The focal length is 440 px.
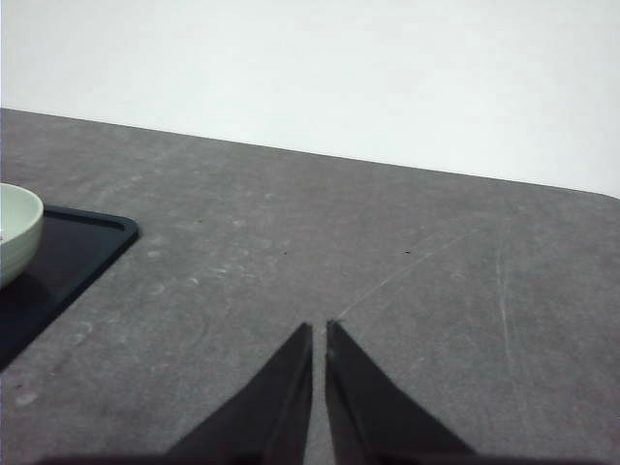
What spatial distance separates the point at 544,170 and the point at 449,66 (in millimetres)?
227

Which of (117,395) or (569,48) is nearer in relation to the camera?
(117,395)

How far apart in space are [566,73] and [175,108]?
23.36 inches

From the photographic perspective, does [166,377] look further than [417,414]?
Yes

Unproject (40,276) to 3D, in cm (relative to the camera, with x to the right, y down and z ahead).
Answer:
(-22.3, 3.6, 35.3)

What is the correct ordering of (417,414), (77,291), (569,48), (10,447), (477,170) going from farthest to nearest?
1. (477,170)
2. (569,48)
3. (77,291)
4. (10,447)
5. (417,414)

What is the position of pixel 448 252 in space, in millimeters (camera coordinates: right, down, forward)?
(141, 23, 478)

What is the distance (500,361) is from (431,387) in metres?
0.068

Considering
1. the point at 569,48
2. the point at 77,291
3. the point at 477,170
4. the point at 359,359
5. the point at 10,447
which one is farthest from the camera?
the point at 477,170

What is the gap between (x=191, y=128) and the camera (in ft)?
2.388

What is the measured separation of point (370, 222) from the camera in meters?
0.520

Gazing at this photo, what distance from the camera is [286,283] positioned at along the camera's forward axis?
0.389 metres

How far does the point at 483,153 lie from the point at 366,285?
40.4 centimetres

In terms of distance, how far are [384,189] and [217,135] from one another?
29.9cm

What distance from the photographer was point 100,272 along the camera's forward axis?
36.8 centimetres

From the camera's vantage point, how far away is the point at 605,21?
596 mm

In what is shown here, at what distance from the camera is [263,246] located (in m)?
0.442

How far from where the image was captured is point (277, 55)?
66.2 centimetres

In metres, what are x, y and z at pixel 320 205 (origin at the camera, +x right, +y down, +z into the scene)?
(0.002, -0.032, 0.545)

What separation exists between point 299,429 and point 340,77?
637 mm

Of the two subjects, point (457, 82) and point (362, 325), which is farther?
point (457, 82)

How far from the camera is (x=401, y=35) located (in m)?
0.631

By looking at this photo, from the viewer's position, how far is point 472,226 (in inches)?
21.49
